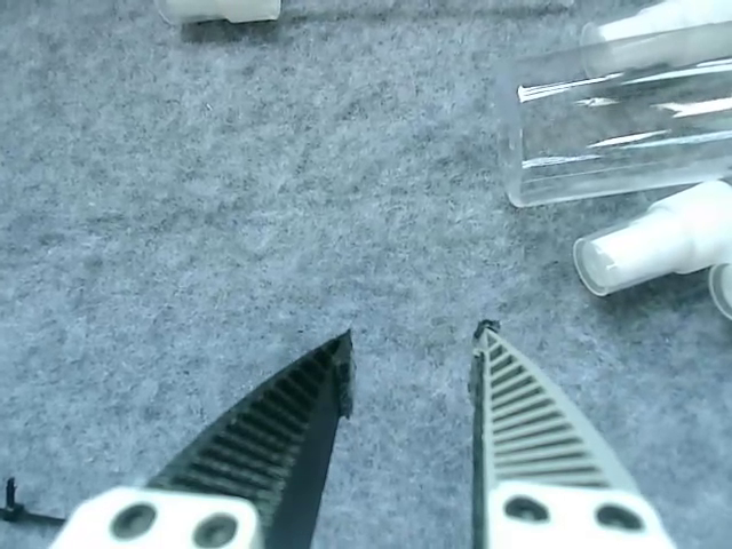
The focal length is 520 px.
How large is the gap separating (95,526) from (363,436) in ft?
0.33

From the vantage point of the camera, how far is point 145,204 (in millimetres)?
194

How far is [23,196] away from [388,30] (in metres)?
0.16

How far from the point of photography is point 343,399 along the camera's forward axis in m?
0.13

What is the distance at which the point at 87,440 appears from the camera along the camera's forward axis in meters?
0.18

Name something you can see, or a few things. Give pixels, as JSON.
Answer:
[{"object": "black cable tie", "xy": [13, 500]}]

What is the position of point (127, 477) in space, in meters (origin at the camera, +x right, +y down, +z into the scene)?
(-0.079, 0.068, 0.174)

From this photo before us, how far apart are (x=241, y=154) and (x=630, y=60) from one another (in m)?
0.13

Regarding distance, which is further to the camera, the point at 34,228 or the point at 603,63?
the point at 34,228

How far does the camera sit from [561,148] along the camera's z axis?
17.2 cm

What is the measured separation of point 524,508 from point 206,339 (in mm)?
130

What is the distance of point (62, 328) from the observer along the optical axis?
0.19 metres

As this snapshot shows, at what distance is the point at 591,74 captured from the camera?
0.17 m

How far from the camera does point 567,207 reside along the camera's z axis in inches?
6.61

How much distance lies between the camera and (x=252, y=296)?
0.590 feet

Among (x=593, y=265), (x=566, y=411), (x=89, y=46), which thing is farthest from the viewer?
(x=89, y=46)

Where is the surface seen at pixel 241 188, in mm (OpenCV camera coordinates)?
(-45, -32, 189)

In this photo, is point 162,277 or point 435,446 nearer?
point 435,446
